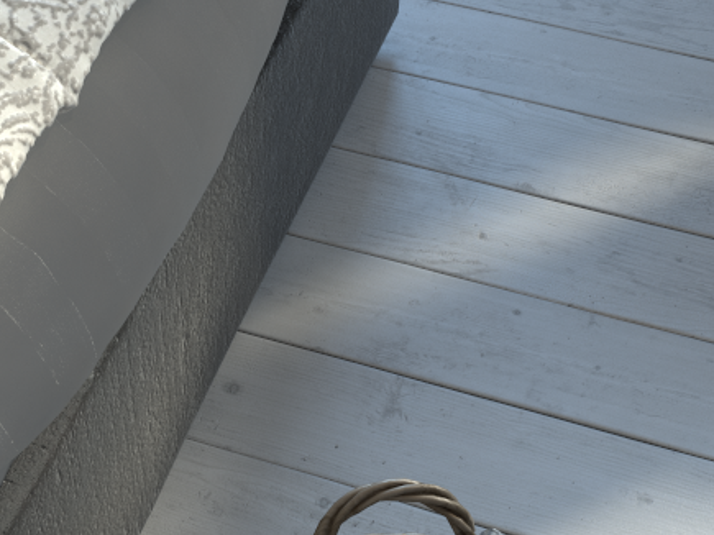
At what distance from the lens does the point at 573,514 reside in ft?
4.71

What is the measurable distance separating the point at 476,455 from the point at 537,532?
11 cm

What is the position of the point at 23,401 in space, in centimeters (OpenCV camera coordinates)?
(-22, 9, 95)

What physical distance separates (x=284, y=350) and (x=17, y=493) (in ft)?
1.82

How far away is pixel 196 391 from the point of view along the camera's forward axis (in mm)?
1427

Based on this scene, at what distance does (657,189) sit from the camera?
69.5 inches

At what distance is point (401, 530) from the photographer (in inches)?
55.6

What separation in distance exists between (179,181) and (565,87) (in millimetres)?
880

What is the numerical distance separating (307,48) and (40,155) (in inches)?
22.3

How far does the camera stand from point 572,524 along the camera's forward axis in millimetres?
1429

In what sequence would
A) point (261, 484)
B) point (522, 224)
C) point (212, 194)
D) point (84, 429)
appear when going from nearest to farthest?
1. point (84, 429)
2. point (212, 194)
3. point (261, 484)
4. point (522, 224)

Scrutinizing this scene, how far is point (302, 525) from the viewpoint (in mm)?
1408

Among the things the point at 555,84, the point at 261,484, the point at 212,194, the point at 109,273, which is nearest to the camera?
the point at 109,273

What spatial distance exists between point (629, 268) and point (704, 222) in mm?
120

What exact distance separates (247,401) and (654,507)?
0.43m

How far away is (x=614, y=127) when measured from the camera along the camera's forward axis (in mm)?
1841

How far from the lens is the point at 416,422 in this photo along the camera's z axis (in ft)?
4.95

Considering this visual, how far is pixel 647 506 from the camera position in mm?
1448

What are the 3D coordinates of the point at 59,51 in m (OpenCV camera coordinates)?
(-0.20, -0.15, 1.01)

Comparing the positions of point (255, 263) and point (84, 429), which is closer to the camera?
point (84, 429)

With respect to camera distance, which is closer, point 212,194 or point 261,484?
point 212,194

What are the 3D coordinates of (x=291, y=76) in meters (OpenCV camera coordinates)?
(-0.07, -0.19, 1.49)
